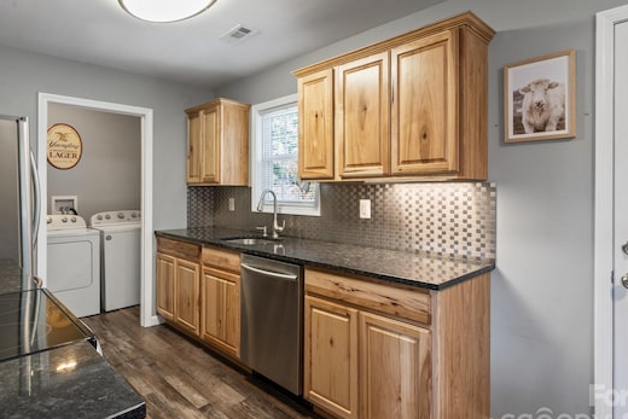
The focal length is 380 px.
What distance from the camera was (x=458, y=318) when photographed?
1.75 metres

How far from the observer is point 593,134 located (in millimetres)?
1673

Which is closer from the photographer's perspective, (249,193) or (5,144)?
(5,144)

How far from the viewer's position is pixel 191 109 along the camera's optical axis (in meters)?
3.84

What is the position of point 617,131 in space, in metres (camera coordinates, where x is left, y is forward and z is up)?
(-1.33, 1.61, 0.35)

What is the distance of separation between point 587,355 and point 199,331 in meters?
2.66

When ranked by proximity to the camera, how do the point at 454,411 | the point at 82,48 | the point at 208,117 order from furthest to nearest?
1. the point at 208,117
2. the point at 82,48
3. the point at 454,411

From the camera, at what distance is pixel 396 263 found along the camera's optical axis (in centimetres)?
203

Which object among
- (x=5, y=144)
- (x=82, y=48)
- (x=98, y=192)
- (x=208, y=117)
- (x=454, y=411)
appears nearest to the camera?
(x=454, y=411)

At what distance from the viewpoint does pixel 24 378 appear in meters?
0.78

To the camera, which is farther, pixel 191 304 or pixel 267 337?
pixel 191 304

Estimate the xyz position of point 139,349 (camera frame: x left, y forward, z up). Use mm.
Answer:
(1429, 3208, -1146)

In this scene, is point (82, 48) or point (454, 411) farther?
point (82, 48)

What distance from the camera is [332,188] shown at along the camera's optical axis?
291 cm

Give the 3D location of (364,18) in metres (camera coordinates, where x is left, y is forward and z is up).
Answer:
(-0.33, 2.45, 1.26)

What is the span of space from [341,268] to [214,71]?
2543mm

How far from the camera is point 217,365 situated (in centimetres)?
293

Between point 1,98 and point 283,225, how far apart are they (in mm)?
2373

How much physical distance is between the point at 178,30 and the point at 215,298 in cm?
199

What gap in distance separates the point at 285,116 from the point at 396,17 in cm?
131

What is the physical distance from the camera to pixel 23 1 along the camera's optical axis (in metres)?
2.30

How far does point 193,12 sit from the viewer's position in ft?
6.54

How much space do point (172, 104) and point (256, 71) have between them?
1.00m
